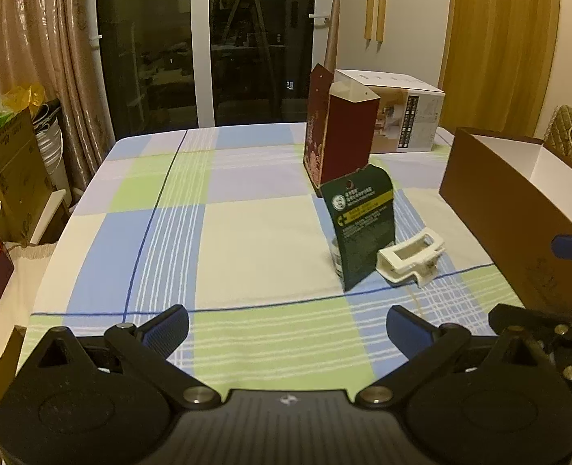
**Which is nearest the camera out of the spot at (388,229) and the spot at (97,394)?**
Pretty sure it's the spot at (97,394).

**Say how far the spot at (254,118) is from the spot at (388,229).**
Close to 1.634 m.

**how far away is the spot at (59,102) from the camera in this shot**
Roughly 1.015 m from the viewpoint.

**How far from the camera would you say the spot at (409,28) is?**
Looks like 0.675 m.

